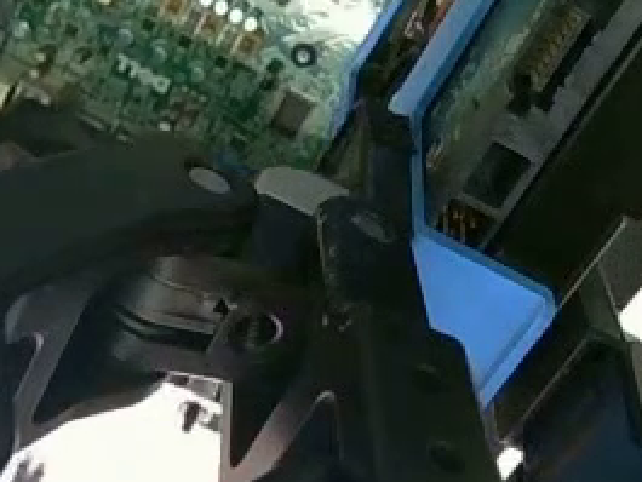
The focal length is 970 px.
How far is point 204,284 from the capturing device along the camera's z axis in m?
0.10

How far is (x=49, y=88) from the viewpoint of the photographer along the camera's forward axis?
46.8 centimetres

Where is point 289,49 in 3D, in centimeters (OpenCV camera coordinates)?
(-1.4, -8.7, 44.5)

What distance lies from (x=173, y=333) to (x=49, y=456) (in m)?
0.54

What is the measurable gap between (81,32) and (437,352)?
39.6 centimetres

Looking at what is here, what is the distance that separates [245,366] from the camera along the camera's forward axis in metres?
0.11

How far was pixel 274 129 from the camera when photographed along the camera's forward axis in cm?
46.5

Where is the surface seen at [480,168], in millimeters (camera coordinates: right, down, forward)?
(21, -9, 124)

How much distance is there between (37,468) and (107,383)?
0.54 meters

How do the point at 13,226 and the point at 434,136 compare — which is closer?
the point at 13,226

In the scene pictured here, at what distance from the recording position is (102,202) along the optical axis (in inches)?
3.88

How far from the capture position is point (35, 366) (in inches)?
3.78

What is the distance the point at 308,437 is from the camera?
0.09m

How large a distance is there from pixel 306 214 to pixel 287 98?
13.52 inches

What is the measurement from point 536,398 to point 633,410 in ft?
0.07

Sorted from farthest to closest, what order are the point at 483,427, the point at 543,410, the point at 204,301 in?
the point at 543,410
the point at 204,301
the point at 483,427

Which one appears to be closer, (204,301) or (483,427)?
(483,427)

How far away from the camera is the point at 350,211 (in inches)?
4.53

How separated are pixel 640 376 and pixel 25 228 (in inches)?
2.89

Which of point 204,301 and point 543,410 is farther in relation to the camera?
point 543,410

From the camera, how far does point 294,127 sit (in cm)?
46.1

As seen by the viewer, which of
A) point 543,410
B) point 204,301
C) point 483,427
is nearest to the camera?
point 483,427

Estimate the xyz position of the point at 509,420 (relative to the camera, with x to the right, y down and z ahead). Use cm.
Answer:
(2.6, 2.5, 13.1)
